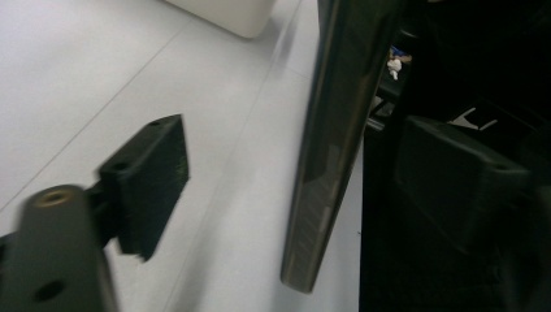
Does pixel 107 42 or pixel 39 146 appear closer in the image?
pixel 39 146

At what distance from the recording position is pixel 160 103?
0.209 meters

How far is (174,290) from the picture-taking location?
0.144m

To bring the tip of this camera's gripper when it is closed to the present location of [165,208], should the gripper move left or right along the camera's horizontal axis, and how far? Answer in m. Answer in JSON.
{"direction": "left", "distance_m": 0.040}

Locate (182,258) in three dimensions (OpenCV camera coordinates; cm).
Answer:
(-5.1, 5.6, 15.4)

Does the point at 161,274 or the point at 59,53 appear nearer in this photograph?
the point at 161,274

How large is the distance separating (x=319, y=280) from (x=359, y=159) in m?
0.117

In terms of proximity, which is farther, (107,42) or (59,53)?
(107,42)

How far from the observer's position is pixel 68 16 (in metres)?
0.228

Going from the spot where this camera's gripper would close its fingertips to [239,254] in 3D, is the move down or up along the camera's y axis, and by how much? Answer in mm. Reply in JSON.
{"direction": "down", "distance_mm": 62}

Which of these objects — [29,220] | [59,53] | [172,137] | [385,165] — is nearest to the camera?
[29,220]

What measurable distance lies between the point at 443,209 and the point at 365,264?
132 mm

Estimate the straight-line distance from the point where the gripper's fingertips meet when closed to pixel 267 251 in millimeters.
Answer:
91

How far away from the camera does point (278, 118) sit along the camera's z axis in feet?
0.801

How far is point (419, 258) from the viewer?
0.211m

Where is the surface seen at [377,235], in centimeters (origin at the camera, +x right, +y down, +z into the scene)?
(7.9, 6.2, 21.9)

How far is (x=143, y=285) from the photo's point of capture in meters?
0.140

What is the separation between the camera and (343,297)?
17.4 cm

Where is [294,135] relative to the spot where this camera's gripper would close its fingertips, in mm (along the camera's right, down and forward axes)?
(11, -13, 131)

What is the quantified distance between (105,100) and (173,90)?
0.048 meters

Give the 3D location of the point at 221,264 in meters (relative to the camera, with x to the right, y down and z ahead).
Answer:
(-0.031, 0.061, 0.159)

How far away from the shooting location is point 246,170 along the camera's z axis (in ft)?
0.661

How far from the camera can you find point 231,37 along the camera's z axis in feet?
0.949

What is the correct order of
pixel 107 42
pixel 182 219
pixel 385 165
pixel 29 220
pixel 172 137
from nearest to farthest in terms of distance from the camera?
pixel 29 220, pixel 172 137, pixel 182 219, pixel 107 42, pixel 385 165

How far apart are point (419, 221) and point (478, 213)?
0.164 meters

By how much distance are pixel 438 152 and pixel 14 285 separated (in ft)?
0.350

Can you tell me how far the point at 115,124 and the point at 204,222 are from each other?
0.295ft
